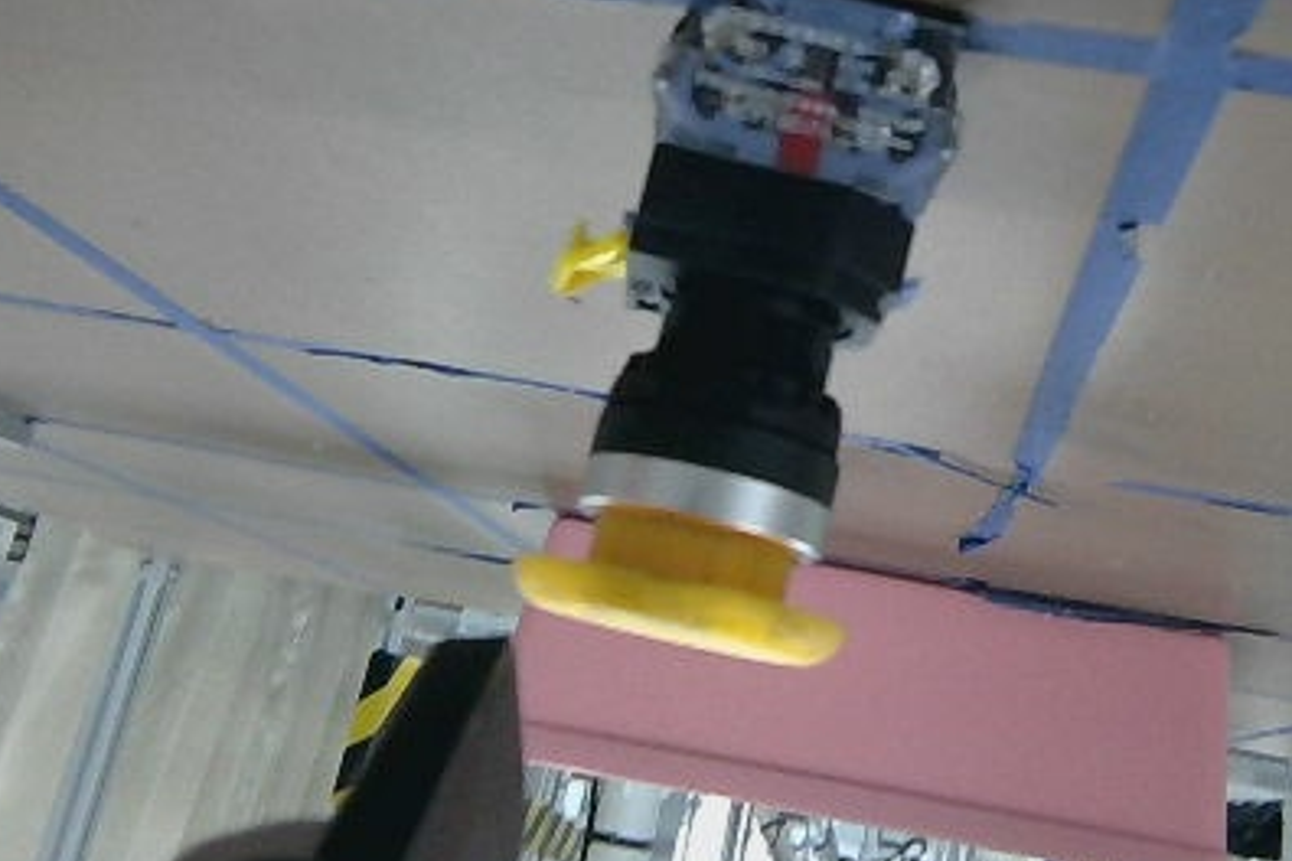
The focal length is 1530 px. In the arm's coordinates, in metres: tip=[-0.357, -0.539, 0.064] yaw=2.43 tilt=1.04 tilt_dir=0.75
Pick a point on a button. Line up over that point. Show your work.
Button: at (758, 360)
Where the gripper would land: (1064, 24)
Offset right in the picture ≈ -0.029 m
Offset up in the picture ≈ -0.005 m
Picture right, in the arm's axes = (cos(yaw), sin(yaw)) = (cos(2.43), sin(2.43)) = (-0.757, 0.653)
Picture up, in the arm's axes = (-sin(yaw), cos(yaw)) = (-0.653, -0.757)
Move = offset right * picture right + offset up * picture up = -0.029 * (-0.757, 0.653) + (-0.005) * (-0.653, -0.757) = (0.025, -0.015) m
New position = tip + move = (-0.357, -0.539) + (0.025, -0.015) = (-0.332, -0.554) m
Distance to move = sqrt(0.025^2 + (-0.015)^2) = 0.029 m
Lined up to begin with (within 0.02 m)? 0.029 >= 0.02, so no
